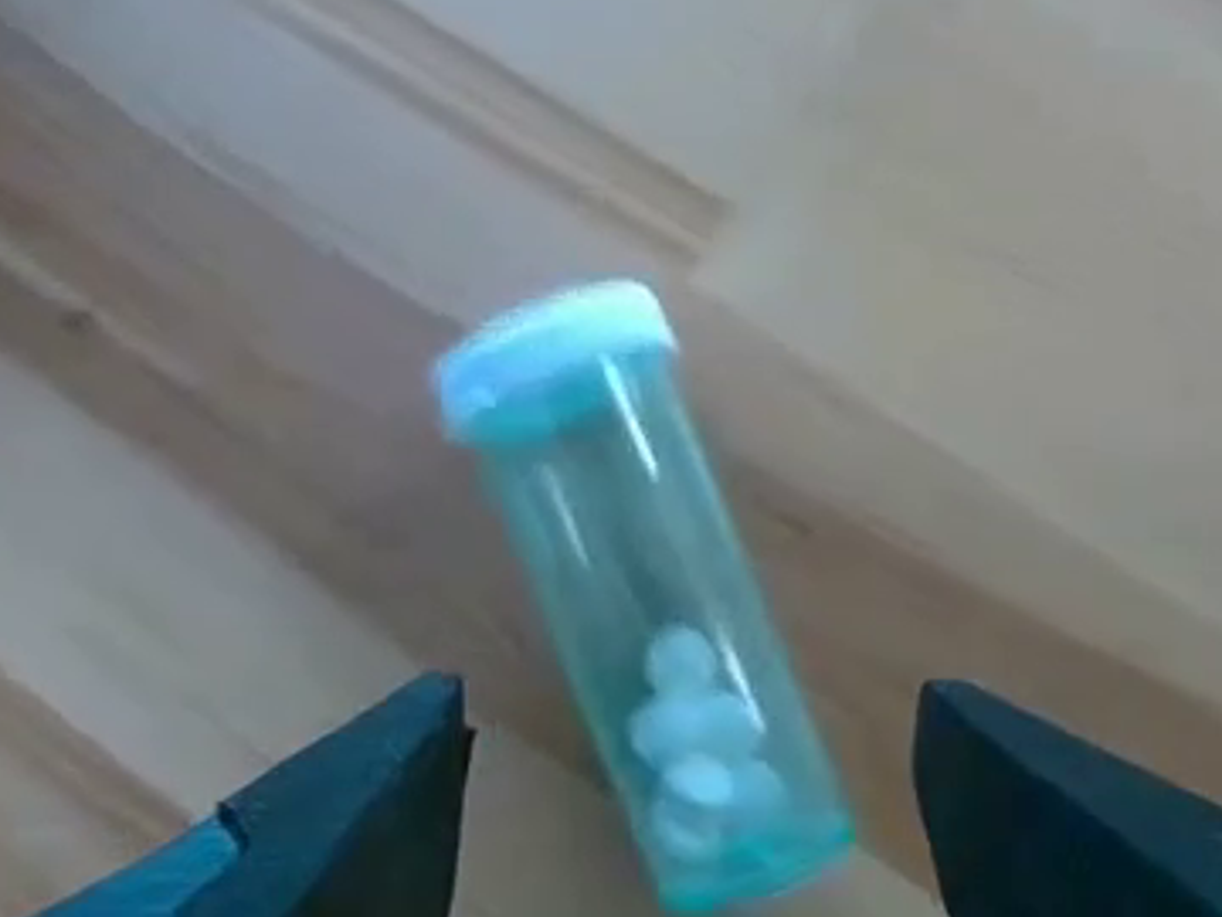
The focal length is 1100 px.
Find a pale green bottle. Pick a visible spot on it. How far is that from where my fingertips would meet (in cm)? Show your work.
Where the fingertips would meet: at (713, 730), depth ≈ 11.0 cm
Pale green bottle: at (643, 613), depth ≈ 12.2 cm
Ahead = object depth − fingertip depth = 12.2 − 11.0 = 1.2 cm
Right of the fingertips ≈ -0.7 cm
Down from the fingertips ≈ -1.1 cm
Straight-line distance = √(ahead² + right² + down²) = √(1.2² + (-0.7)² + (-1.1)²) = 1.8 cm
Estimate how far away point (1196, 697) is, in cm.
12.2
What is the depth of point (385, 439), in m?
0.133
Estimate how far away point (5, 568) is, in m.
0.135
